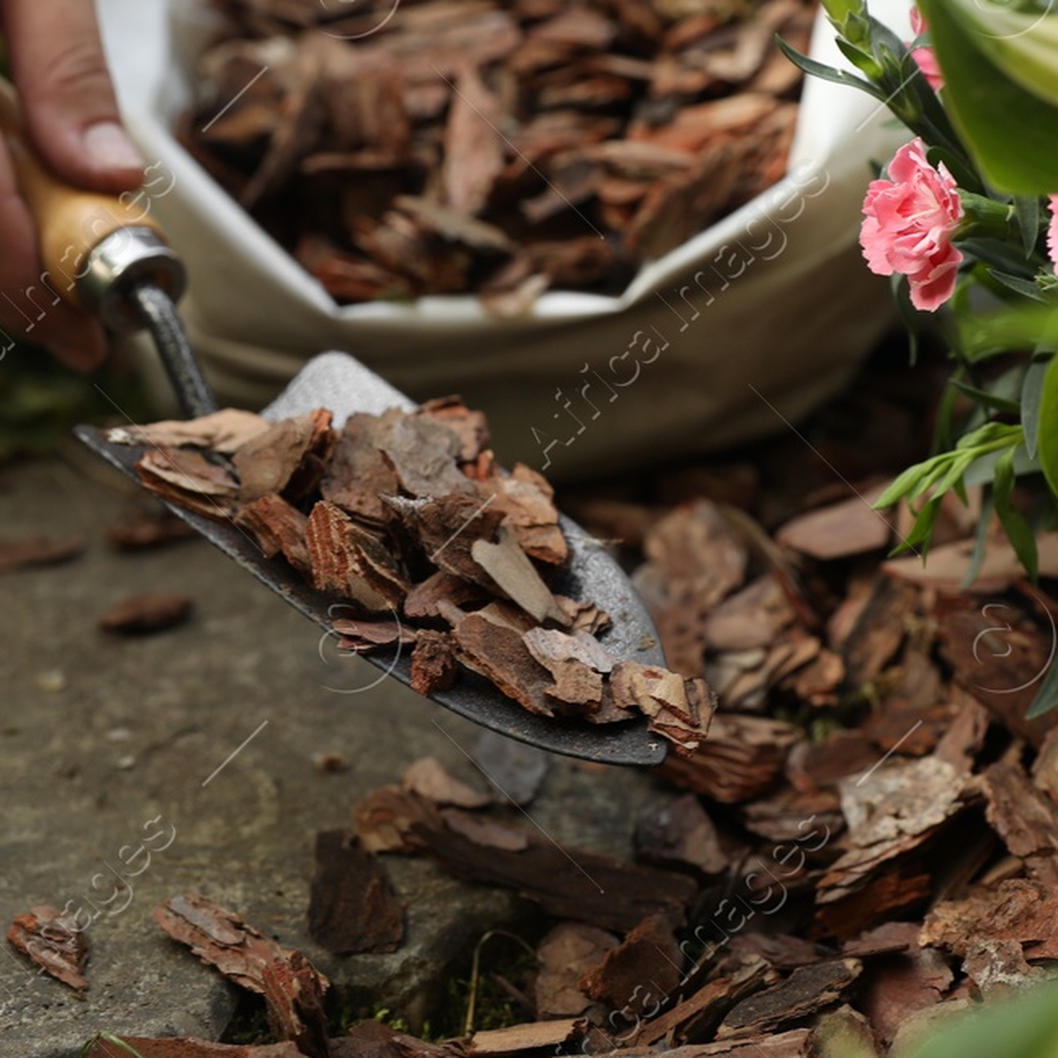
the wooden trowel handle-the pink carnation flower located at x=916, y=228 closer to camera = The pink carnation flower.
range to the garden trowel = 57.6 centimeters.
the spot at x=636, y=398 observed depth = 63.7 centimeters.
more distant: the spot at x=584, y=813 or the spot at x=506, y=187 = The spot at x=506, y=187.
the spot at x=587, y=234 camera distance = 65.2 centimeters.
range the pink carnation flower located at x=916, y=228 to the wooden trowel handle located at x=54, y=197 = 24.4 centimeters.
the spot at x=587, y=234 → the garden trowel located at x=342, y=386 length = 10.6 centimeters.
